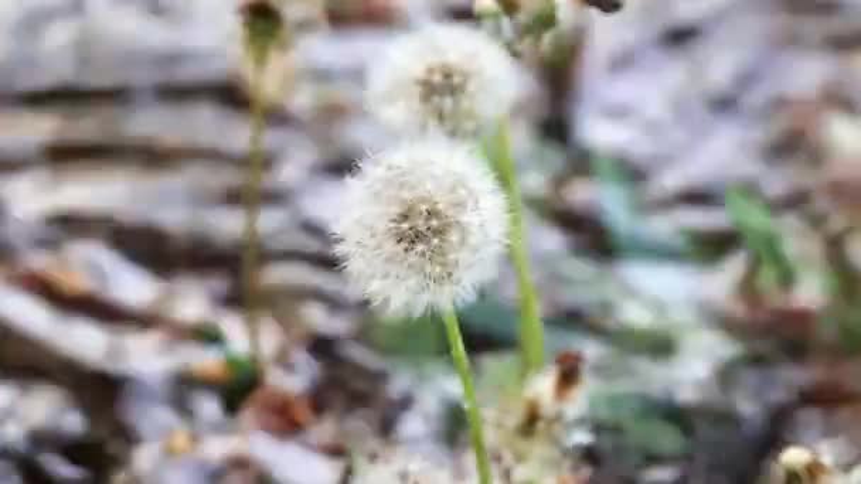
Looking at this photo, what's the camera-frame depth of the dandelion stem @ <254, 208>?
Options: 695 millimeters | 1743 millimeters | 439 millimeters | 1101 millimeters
695 millimeters
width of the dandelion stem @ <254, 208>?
4 millimeters
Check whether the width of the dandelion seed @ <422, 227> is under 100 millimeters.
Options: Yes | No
Yes
